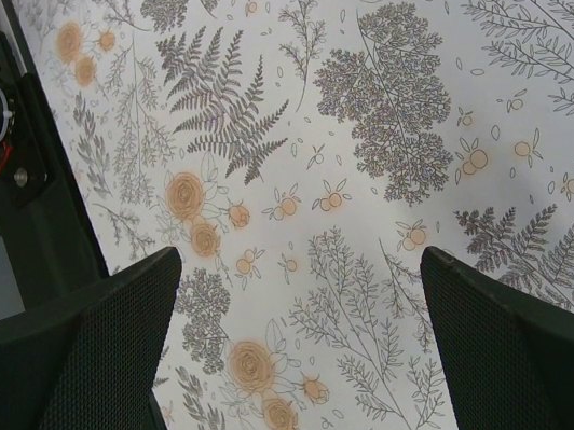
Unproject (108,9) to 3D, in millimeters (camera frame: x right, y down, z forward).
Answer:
(-167, -193, 396)

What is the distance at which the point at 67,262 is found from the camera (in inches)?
16.95

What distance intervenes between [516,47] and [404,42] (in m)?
0.067

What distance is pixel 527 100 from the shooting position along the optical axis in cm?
23.5

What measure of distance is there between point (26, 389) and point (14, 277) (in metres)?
0.480

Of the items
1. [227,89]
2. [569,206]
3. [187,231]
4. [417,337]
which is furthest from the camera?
[187,231]

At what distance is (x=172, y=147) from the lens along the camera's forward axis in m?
0.362

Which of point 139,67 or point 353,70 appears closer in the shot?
point 353,70

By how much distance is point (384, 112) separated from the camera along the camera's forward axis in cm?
27.5

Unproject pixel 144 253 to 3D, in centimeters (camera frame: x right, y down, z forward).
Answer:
(-12.6, 3.4, 38.0)

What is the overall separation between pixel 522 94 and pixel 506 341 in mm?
200

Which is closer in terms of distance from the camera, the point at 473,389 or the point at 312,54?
the point at 473,389

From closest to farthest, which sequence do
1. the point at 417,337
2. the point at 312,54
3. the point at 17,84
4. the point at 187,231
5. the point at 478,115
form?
the point at 478,115 < the point at 417,337 < the point at 312,54 < the point at 187,231 < the point at 17,84

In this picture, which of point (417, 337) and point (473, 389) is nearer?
point (473, 389)

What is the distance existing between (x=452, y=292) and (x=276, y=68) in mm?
240

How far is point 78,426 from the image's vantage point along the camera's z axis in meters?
0.086

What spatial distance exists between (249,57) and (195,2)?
0.075 metres

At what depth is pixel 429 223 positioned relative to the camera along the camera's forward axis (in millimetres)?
263

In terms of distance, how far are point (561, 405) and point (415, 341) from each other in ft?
0.693

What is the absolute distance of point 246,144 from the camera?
326mm

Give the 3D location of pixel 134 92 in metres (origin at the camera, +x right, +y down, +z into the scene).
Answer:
(-0.137, -0.111, 0.381)

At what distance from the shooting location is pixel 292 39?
305 mm

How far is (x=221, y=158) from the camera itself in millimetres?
337
